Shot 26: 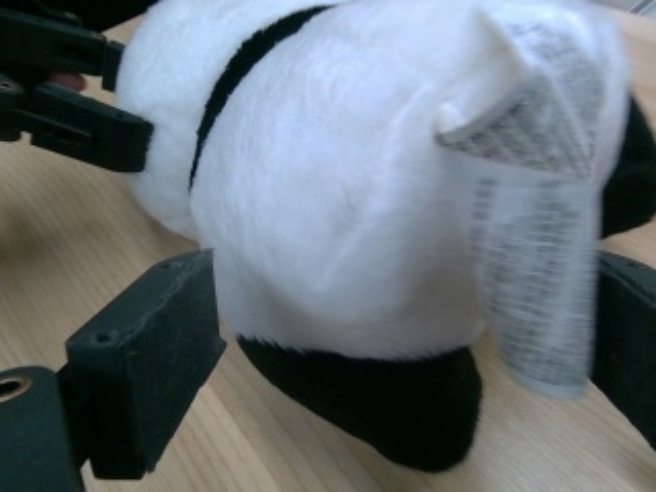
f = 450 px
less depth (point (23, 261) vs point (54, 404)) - Point (54, 404).
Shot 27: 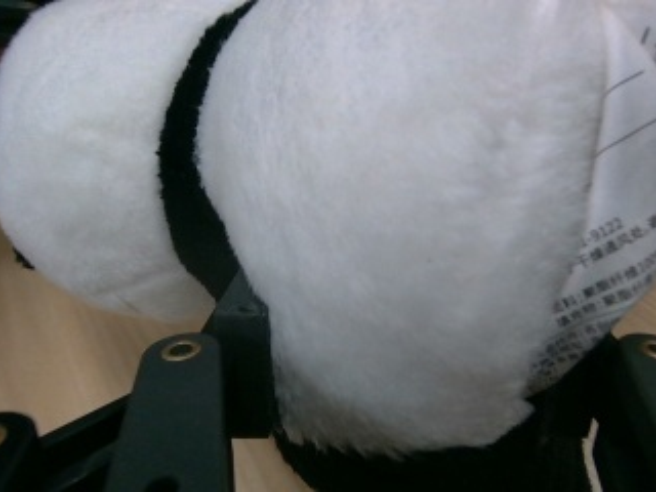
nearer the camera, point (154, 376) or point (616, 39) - Point (616, 39).
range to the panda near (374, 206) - 5.7 centimetres.
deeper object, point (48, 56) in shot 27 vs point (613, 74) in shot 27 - Point (48, 56) in shot 27.
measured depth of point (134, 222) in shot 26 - 27.2 centimetres.
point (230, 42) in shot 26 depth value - 15.4 centimetres.
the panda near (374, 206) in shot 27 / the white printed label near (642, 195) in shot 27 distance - 3.2 centimetres.
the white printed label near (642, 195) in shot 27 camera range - 4.9 centimetres.
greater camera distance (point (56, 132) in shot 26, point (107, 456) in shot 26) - Point (56, 132) in shot 26.
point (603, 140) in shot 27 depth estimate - 4.6 centimetres.
